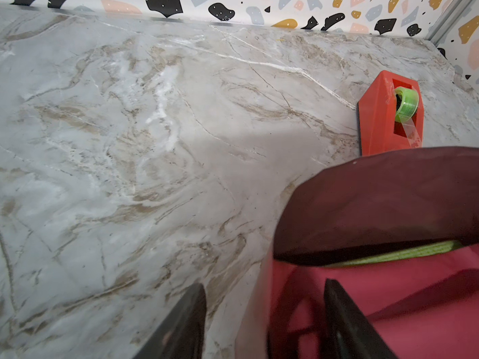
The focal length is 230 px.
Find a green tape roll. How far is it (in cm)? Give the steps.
Location: (407, 95)
Edge pixels: (407, 88), (407, 120)
Size in the image = 120 − 88 = 32 px
Physical size ≈ 3.9 cm
Depth = focal length × physical size ÷ size in the image = 230 × 3.9 ÷ 32 = 28.0 cm
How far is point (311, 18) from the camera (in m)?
0.496
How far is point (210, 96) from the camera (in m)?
0.318
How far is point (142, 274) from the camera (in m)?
0.197
